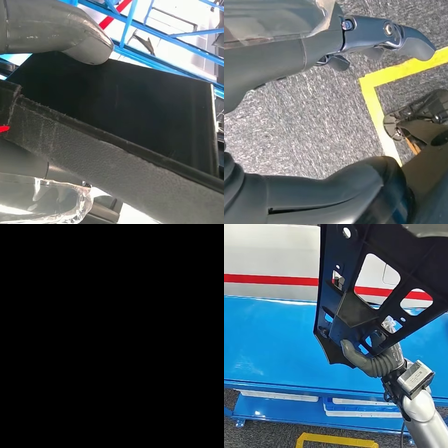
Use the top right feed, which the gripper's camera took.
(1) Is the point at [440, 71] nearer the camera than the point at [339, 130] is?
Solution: Yes.
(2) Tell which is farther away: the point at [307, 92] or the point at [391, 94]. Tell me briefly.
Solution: The farther one is the point at [307, 92].
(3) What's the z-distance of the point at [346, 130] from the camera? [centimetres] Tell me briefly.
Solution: Somewhere near 51.5 centimeters.
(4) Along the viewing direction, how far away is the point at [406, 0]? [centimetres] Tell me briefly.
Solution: Looks like 38.9 centimeters.
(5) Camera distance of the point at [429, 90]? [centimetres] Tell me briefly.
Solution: 41.9 centimeters or so.
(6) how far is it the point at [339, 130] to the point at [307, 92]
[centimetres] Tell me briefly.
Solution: Around 11.3 centimeters, point to point.
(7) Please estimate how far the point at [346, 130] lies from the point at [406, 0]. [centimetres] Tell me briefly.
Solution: Around 30.0 centimeters.
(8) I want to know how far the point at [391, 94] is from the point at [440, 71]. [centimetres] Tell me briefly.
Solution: That's roughly 10.9 centimeters.
